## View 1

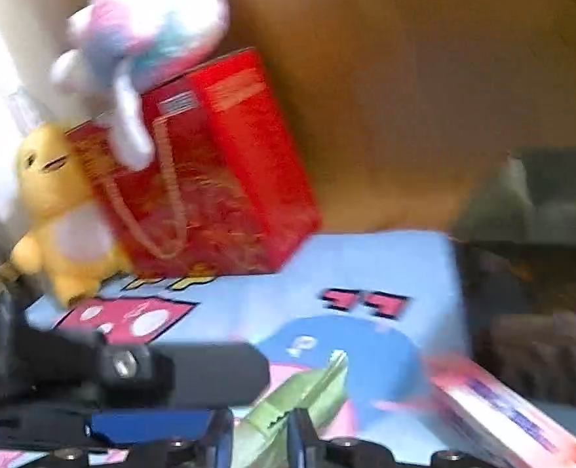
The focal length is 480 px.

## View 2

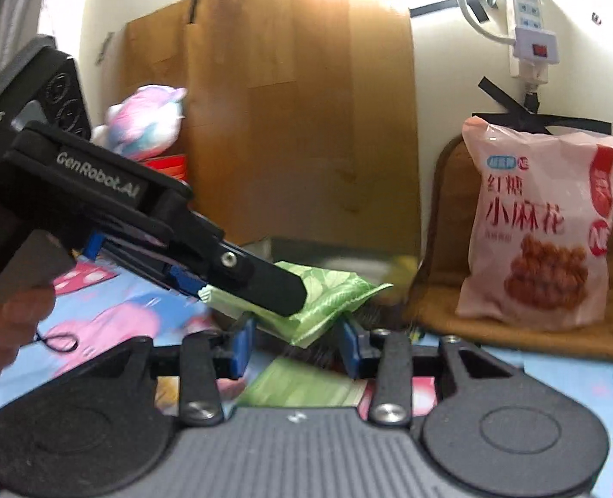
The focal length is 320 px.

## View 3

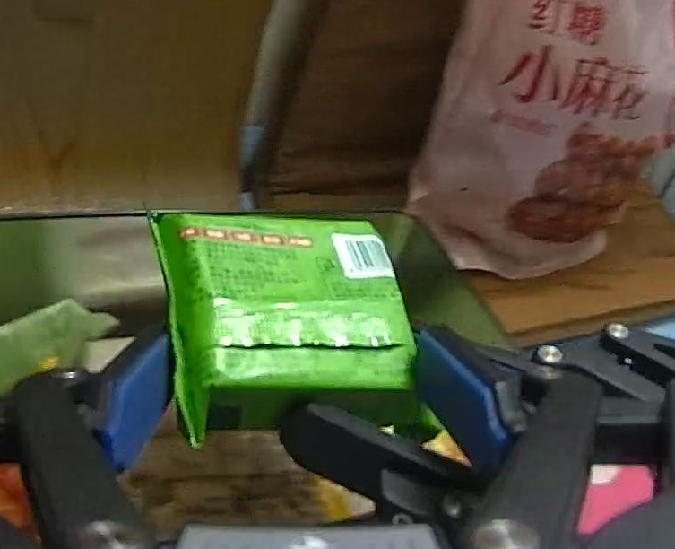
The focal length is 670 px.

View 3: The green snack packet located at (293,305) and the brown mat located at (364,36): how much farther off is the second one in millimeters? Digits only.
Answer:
178
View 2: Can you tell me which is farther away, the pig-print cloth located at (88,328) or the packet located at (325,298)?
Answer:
pig-print cloth
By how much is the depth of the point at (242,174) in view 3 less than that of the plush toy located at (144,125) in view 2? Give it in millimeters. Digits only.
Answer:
62
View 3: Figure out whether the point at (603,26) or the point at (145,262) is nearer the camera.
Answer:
point at (145,262)
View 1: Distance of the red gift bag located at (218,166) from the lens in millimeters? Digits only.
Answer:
417
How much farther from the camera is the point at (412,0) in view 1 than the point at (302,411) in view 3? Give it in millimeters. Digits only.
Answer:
213
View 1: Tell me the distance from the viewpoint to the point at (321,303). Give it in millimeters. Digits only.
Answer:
354
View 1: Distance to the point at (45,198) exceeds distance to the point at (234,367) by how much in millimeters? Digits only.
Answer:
371
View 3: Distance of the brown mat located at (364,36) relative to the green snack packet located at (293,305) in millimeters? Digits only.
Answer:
224
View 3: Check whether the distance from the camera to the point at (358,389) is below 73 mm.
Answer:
No.
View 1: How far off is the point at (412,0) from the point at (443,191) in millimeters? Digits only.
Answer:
177
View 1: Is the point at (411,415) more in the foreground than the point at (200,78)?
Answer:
Yes.
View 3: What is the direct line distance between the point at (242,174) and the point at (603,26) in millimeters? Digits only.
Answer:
217
